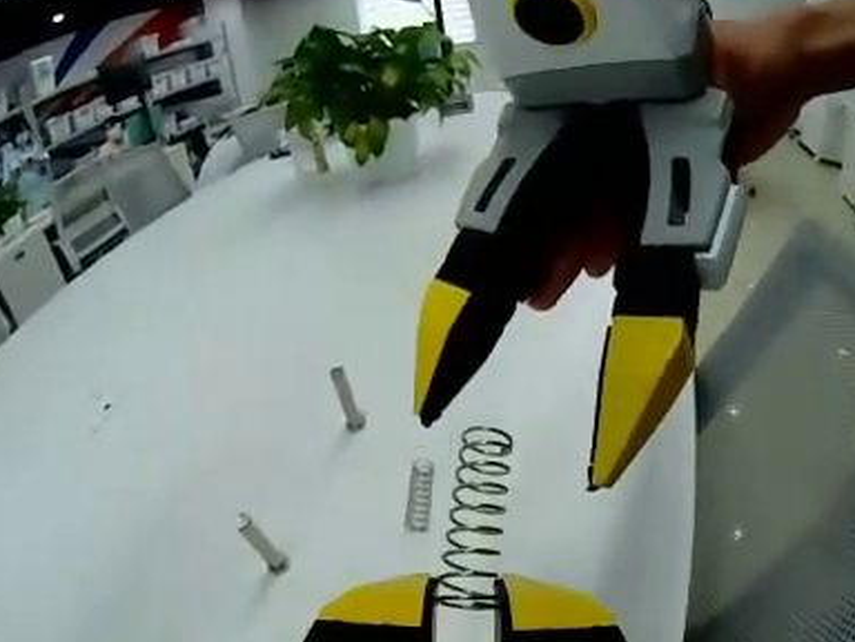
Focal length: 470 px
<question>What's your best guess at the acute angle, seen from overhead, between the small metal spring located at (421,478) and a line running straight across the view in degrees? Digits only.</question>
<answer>84</answer>
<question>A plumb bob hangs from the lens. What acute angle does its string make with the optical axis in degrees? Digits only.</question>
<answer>56</answer>
